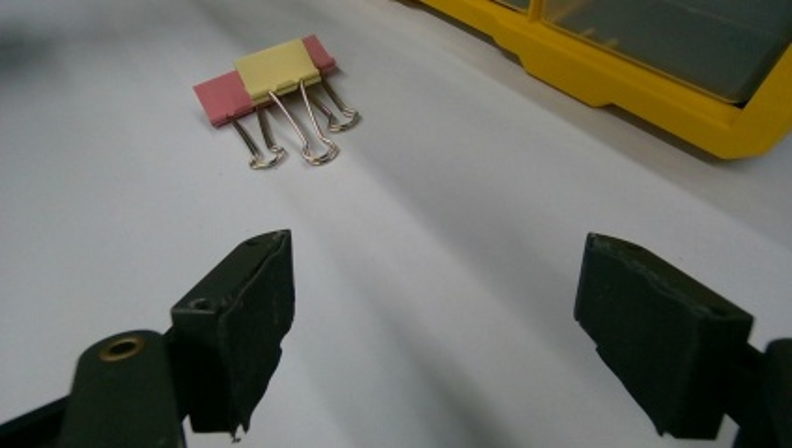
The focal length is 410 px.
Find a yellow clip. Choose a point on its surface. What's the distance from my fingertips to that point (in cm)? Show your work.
Where the fingertips would meet: pixel (427, 247), depth ~ 11.2 cm
Yellow clip: pixel (273, 70), depth ~ 23.1 cm
Forward = object depth - fingertip depth = 23.1 - 11.2 = 11.9 cm
Right of the fingertips ~ -7.8 cm
Down from the fingertips ~ -9.4 cm
Distance = sqrt(forward**2 + right**2 + down**2) = sqrt(11.9**2 + (-7.8)**2 + (-9.4)**2) = 17.1 cm
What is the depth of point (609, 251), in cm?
8.8
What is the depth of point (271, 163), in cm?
22.5
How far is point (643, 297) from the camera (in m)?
0.08
